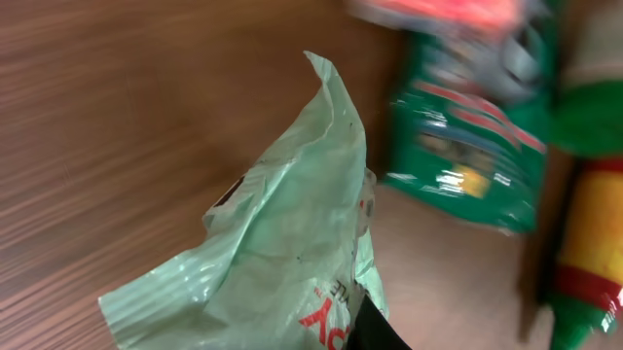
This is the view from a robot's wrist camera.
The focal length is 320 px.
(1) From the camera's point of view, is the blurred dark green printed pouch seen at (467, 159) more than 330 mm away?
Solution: no
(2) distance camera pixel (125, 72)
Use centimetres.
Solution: Pixel (125, 72) lies at roughly 12.5 cm from the camera.
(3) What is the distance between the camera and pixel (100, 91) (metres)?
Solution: Along the camera's viewing axis, pixel (100, 91) is 0.121 m out.
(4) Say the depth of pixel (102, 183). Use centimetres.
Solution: Seen from the camera, pixel (102, 183) lies at a depth of 12.1 cm.
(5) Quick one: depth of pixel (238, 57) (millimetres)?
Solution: Relative to the camera, pixel (238, 57) sits at a depth of 145 mm.
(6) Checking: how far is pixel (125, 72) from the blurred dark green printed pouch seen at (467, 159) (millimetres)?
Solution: The vector from pixel (125, 72) to the blurred dark green printed pouch seen at (467, 159) has a length of 176 mm.
